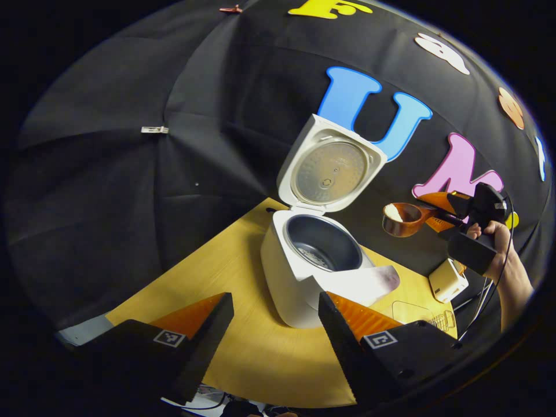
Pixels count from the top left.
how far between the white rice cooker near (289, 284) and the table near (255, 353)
~17.1 centimetres
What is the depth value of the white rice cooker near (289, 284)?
~29.4 centimetres
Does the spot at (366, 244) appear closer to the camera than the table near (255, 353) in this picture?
No
